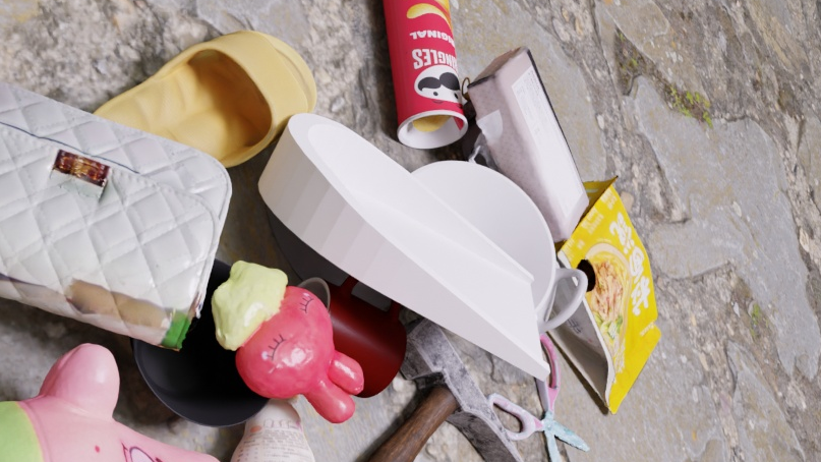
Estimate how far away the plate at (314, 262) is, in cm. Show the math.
Endpoints: (265, 216), (389, 310)
Physical span ~ 14.1 cm
Apparent span = sqrt((389 - 265)**2 + (310 - 216)**2) = 156 px
Focal length ~ 930 px
Distance from the camera = focal length * physical span / apparent span = 930 * 14.1 / 156 = 84.1 cm
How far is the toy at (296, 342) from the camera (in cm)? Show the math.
Endpoints: (235, 263), (339, 424)
Physical span ~ 13.5 cm
Apparent span = sqrt((339 - 235)**2 + (424 - 263)**2) = 192 px
Distance from the camera = focal length * physical span / apparent span = 930 * 13.5 / 192 = 65.4 cm
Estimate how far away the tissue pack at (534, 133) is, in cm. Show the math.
Endpoints: (488, 65), (560, 242)
Physical span ~ 19.2 cm
Apparent span = sqrt((560 - 488)**2 + (242 - 65)**2) = 191 px
Distance from the camera = focal length * physical span / apparent span = 930 * 19.2 / 191 = 93.5 cm
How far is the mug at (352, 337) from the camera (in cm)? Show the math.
Endpoints: (313, 277), (377, 394)
Physical span ~ 10.7 cm
Apparent span = sqrt((377 - 313)**2 + (394 - 277)**2) = 133 px
Distance from the camera = focal length * physical span / apparent span = 930 * 10.7 / 133 = 74.8 cm
